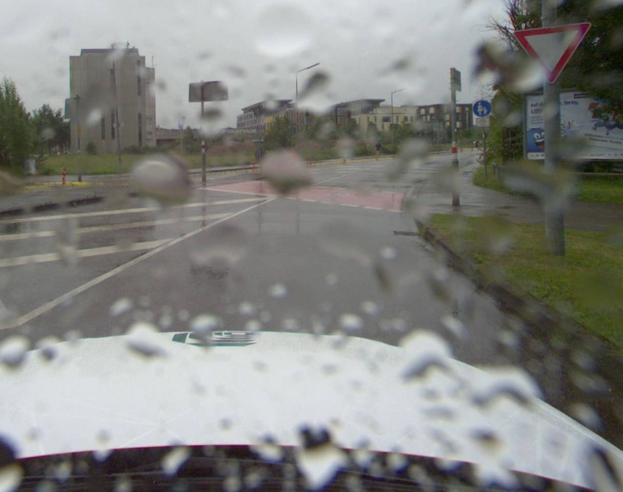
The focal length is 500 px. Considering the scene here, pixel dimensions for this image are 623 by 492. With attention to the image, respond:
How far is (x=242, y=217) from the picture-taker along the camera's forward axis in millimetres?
11175

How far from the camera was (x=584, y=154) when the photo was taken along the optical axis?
20223mm

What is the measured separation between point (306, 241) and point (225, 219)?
8.99ft

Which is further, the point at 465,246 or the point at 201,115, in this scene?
the point at 201,115

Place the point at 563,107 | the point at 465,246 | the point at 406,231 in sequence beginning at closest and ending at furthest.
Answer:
the point at 465,246
the point at 406,231
the point at 563,107

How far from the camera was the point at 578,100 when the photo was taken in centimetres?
1993

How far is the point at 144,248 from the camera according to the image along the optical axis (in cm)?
751

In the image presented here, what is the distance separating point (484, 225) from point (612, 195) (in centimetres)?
558

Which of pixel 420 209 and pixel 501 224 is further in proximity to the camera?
pixel 420 209

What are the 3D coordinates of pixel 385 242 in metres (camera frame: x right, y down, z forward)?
(1.11, -0.10, 8.73)

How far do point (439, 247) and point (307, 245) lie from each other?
77.4 inches

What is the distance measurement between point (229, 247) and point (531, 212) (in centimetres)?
774

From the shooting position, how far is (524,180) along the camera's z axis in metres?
17.9

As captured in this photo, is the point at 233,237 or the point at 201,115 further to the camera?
the point at 201,115

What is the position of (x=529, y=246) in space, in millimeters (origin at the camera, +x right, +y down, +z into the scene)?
(2928, -66, 7913)

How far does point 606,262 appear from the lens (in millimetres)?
7367

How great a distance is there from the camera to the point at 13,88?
28.1 metres

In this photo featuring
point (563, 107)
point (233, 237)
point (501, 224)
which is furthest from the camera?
point (563, 107)

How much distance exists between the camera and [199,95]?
1975 centimetres

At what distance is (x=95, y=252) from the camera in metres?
7.06

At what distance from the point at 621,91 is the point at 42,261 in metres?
19.1

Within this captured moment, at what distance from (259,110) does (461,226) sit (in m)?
15.5

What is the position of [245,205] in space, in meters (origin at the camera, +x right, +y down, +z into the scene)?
(-1.84, -1.04, 13.44)
